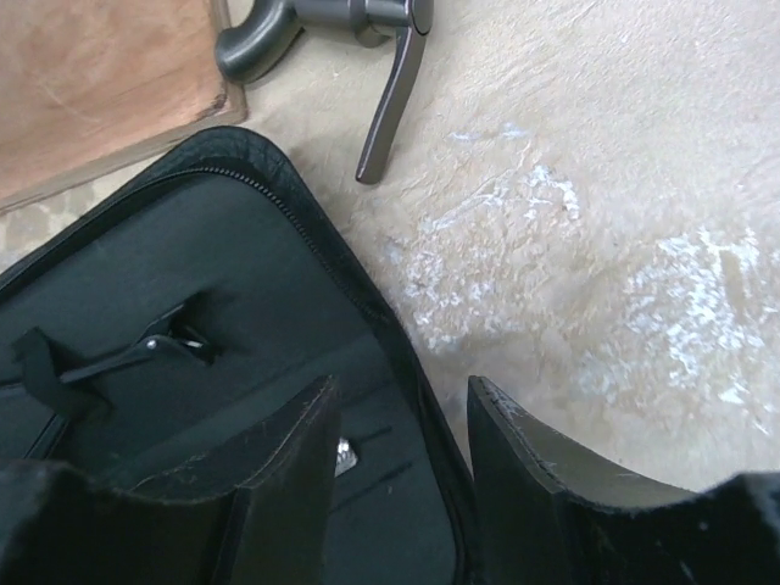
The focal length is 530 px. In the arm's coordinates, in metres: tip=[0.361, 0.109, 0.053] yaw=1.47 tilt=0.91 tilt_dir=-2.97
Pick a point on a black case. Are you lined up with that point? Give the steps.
Black case: pixel (213, 243)
Spot straight below the gripper: (441, 379)
Error right in the image ≈ -0.076 m
Error up in the image ≈ 0.049 m
Image right, in the arm's axes = (cos(yaw), sin(yaw)) = (cos(1.47), sin(1.47)) = (0.101, 0.995)
Image up, in the arm's axes = (-sin(yaw), cos(yaw)) = (-0.995, 0.101)
Move = error right · image right + error up · image up = -0.076 · (0.101, 0.995) + 0.049 · (-0.995, 0.101) = (-0.056, -0.071) m
Target = tip + move = (0.361, 0.109) + (-0.056, -0.071) = (0.305, 0.038) m
Distance to move = √((-0.056)² + (-0.071)²) = 0.090 m
Lined up (within 0.02 m)? 0.090 ≥ 0.02, so no
